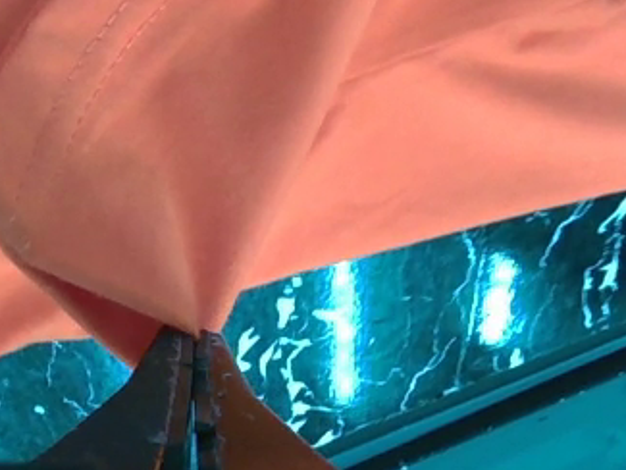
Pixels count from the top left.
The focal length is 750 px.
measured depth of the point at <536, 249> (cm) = 32.6
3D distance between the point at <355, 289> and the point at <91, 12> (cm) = 16.0
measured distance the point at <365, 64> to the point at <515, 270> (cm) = 14.5
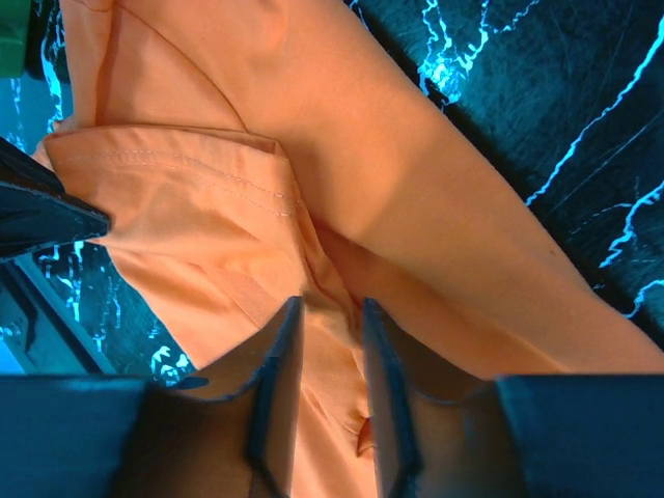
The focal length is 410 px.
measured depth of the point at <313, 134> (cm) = 15.5
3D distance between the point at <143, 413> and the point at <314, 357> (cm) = 15.4
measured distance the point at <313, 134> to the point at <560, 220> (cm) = 9.1
